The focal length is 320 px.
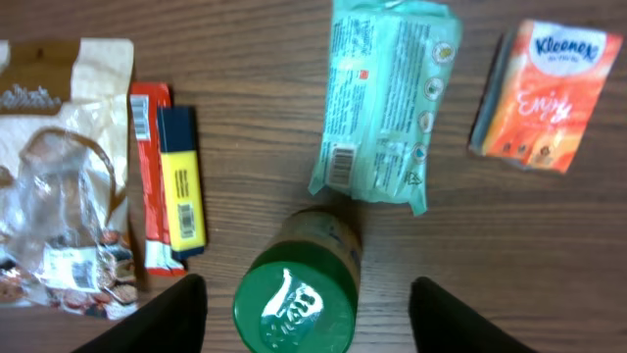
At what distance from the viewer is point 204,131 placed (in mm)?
242

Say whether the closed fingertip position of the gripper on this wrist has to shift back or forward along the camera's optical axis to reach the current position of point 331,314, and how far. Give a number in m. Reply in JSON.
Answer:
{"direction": "forward", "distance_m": 0.062}

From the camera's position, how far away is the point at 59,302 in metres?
0.27

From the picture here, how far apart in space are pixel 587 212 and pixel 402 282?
12.8 centimetres

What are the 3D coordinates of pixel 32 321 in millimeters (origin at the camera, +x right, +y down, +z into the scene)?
(-279, 147, 317)

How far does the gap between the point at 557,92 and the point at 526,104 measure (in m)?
0.02

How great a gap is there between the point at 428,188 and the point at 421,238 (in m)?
0.04

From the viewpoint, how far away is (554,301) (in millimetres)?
217

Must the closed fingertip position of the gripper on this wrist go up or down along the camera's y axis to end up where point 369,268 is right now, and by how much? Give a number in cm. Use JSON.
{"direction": "down", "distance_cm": 3.5}

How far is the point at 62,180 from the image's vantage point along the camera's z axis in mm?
247

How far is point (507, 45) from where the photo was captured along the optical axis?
0.595 feet

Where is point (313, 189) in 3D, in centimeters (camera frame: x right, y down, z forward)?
(0.2, 1.0, 22.7)

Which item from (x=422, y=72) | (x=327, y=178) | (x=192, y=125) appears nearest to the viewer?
(x=422, y=72)

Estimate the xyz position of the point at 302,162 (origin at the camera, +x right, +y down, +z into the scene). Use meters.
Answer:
(-0.006, -0.009, 0.232)

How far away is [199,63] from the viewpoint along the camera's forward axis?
0.23 m

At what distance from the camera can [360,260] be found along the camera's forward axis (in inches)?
8.62

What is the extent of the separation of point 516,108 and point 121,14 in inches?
10.90

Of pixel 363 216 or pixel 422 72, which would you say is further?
pixel 363 216

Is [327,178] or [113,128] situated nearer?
[327,178]

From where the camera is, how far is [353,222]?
0.767 feet

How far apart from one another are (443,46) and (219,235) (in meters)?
0.21

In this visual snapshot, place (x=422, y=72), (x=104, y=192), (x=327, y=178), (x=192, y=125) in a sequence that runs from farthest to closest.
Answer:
1. (x=104, y=192)
2. (x=192, y=125)
3. (x=327, y=178)
4. (x=422, y=72)

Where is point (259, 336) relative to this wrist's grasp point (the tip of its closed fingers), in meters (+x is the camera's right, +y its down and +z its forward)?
(-0.026, 0.049, 0.069)

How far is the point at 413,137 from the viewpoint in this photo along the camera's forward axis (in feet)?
0.63

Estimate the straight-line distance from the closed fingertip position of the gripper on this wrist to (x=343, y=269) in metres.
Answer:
0.08

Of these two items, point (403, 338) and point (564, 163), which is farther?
point (403, 338)

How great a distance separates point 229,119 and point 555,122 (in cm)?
20.5
